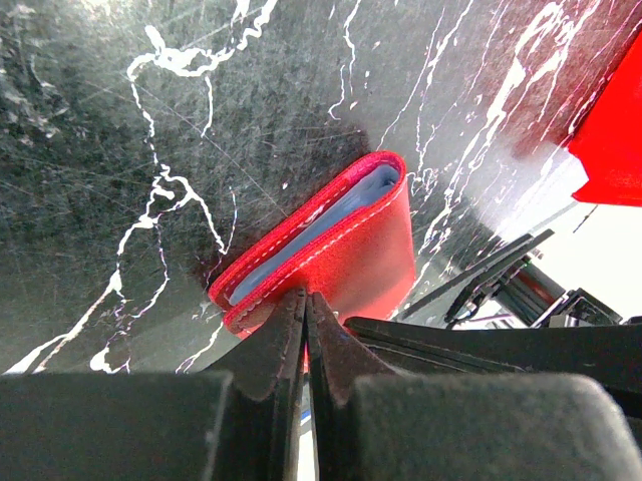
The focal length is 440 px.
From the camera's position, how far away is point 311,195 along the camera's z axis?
138mm

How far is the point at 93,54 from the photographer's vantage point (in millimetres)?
68

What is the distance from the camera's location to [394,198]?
0.449 ft

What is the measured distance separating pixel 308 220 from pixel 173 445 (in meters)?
0.111

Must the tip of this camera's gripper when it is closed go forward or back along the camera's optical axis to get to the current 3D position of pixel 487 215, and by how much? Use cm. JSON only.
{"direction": "forward", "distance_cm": 15.3}

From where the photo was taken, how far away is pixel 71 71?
68 millimetres

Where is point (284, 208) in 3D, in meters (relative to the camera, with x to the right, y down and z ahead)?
(-0.011, -0.010, 0.133)

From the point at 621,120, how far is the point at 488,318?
0.307m

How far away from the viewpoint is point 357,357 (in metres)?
0.087

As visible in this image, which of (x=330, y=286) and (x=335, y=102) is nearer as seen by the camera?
(x=335, y=102)

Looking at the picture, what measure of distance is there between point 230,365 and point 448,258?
254 mm

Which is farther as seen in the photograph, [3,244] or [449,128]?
[449,128]

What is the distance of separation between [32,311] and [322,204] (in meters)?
0.084

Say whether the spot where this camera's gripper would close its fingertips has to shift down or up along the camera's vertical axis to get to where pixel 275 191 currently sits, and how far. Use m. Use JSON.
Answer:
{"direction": "up", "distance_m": 0.033}

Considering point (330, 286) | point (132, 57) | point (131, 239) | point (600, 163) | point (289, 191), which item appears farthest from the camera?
point (600, 163)

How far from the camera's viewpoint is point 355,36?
0.104 metres

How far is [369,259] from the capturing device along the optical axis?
16.0 centimetres

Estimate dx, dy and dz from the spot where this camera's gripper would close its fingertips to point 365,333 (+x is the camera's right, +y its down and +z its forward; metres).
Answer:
(0.023, 0.016, 0.016)

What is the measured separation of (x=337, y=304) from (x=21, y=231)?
0.116 meters

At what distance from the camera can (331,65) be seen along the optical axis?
0.345 feet

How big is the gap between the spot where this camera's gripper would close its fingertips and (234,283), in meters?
0.026

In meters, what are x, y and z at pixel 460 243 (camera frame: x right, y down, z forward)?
(0.097, 0.002, 0.303)

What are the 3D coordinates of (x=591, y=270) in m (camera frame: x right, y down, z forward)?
(0.446, 0.049, 0.720)

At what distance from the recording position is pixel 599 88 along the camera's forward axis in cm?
27.0

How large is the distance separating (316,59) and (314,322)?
0.207 feet

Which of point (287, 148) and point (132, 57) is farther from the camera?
point (287, 148)

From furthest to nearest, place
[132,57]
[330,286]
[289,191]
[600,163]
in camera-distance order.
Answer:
[600,163]
[330,286]
[289,191]
[132,57]
